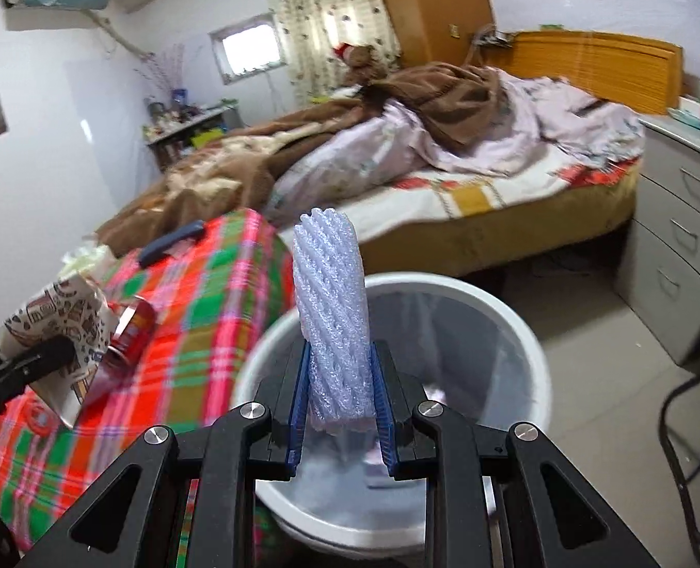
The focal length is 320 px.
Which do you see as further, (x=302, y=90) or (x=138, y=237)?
(x=302, y=90)

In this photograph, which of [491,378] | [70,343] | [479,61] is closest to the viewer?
[70,343]

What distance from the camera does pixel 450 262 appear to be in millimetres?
677

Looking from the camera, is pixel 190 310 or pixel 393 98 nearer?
pixel 190 310

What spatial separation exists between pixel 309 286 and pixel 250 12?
9.499ft

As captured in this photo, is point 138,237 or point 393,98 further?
point 393,98

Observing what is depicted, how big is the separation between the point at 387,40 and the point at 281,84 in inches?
37.96

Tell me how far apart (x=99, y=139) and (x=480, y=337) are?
2.28m

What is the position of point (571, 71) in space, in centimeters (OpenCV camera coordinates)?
(101.0, -92.6, 91.1)

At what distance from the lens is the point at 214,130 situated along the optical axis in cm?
207.6

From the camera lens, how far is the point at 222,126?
2059mm

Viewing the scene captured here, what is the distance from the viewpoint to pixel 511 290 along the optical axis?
90.7 centimetres

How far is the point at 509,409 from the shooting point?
22.6 cm

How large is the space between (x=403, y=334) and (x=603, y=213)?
0.72 meters

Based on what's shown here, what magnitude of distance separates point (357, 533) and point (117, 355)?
0.973ft

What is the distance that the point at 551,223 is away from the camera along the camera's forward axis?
2.100ft

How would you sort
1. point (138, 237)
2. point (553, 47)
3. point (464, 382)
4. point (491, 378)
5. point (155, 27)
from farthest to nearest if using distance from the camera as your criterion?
point (155, 27) > point (553, 47) > point (138, 237) > point (464, 382) > point (491, 378)

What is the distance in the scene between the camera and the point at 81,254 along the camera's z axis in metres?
0.49

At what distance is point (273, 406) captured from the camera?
80 millimetres

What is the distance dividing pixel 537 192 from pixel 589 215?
0.606ft

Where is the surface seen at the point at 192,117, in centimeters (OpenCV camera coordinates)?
(-123.1, -130.9, 202.6)

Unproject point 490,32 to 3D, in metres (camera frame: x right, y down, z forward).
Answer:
(0.885, -1.516, 1.338)

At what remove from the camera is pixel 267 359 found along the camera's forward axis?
0.26 meters
